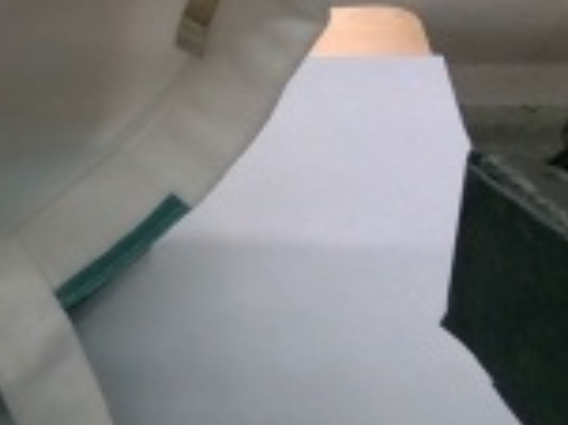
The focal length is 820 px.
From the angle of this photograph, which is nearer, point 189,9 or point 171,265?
point 189,9

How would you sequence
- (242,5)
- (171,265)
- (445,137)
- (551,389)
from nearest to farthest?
1. (551,389)
2. (242,5)
3. (171,265)
4. (445,137)

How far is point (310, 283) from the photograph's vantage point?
0.927 feet

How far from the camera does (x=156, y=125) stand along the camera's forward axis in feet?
0.74

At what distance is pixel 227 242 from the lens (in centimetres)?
29.9

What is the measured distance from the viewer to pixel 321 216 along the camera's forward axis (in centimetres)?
31.2

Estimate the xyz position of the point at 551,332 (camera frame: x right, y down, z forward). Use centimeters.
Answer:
(2.7, 1.2, 8.9)

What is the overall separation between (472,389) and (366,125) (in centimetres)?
14.4

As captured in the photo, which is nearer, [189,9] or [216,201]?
[189,9]

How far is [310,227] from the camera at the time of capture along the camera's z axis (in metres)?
0.31

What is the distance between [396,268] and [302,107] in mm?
113

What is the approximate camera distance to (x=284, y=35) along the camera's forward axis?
204 mm

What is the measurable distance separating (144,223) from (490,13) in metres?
1.99

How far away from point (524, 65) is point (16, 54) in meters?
1.78

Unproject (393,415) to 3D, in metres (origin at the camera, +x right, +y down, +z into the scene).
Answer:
(0.030, 0.057, 0.240)

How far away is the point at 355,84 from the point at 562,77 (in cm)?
154.6

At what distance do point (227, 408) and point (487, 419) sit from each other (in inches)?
2.85

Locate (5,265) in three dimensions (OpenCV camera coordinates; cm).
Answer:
(-7.4, 1.4, 21.1)

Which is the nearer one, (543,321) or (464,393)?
(543,321)

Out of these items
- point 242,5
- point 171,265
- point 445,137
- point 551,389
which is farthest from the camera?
point 445,137

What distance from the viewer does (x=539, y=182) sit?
0.317 ft

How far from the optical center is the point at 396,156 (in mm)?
343

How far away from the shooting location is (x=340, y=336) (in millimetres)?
264
